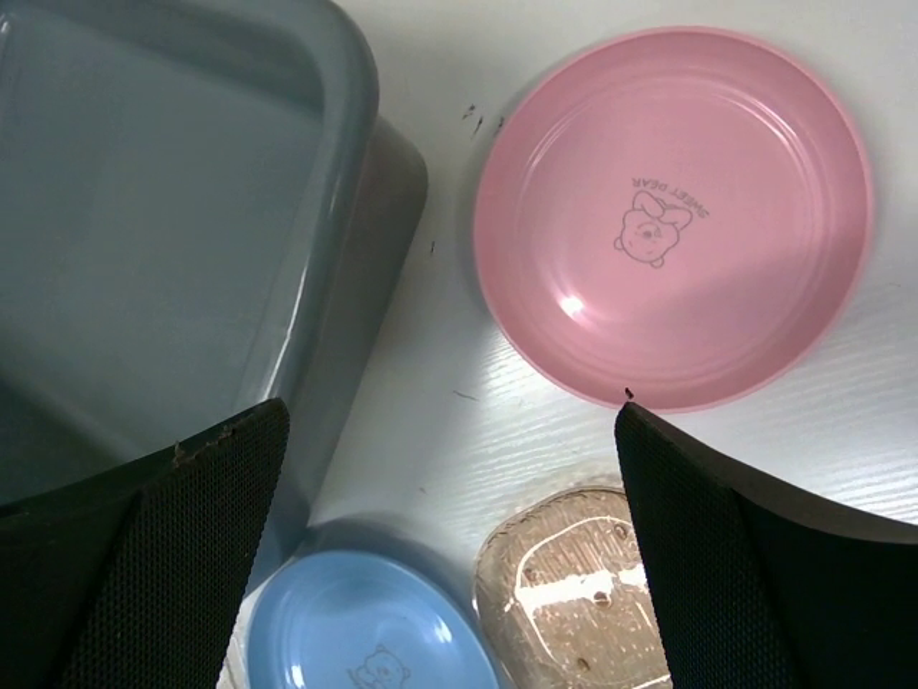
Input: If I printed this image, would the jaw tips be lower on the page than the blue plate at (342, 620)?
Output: No
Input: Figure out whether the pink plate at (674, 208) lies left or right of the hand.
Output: Right
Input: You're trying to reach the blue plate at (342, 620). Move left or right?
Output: Left
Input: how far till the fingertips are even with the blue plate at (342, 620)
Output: 2.3 centimetres
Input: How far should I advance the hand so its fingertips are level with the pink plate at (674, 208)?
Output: 17.3 centimetres
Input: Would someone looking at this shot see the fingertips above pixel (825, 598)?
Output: Yes
